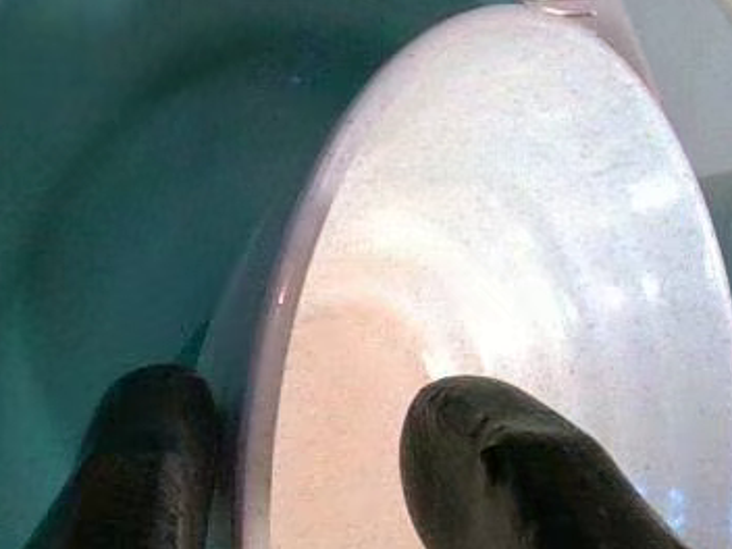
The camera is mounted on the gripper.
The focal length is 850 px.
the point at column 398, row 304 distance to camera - 7.1 inches
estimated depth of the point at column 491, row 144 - 6.3 inches
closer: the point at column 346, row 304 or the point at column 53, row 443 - the point at column 53, row 443
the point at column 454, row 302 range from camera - 7.2 inches
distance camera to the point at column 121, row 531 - 2.5 inches
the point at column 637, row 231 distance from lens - 7.1 inches
